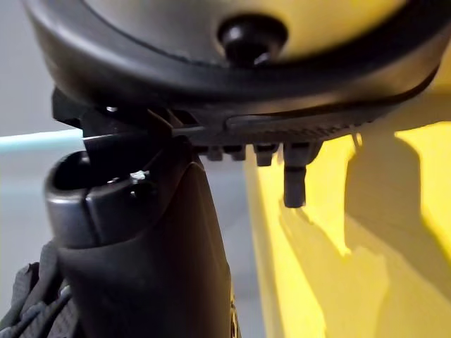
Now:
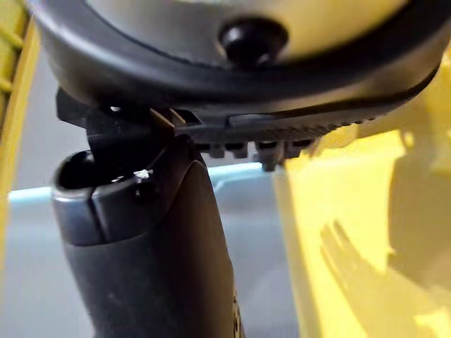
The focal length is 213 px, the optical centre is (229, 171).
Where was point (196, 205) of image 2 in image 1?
on the gripper
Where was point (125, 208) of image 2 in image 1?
on the gripper
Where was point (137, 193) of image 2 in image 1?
on the gripper
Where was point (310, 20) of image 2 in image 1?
moved
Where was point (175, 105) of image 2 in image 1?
on the gripper
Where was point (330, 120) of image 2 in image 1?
on the gripper
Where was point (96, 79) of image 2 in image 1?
on the gripper
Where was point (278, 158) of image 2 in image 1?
on the gripper
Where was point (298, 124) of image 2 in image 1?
on the gripper
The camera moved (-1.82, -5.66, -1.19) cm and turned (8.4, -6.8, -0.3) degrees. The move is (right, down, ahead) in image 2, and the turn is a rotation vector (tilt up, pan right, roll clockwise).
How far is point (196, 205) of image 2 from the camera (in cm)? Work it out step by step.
In image 1: it moves with the camera, so can't triangulate
Depth ≈ 7.2 cm
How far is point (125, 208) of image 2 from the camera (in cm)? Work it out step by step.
In image 1: it moves with the camera, so can't triangulate
Depth ≈ 5.2 cm
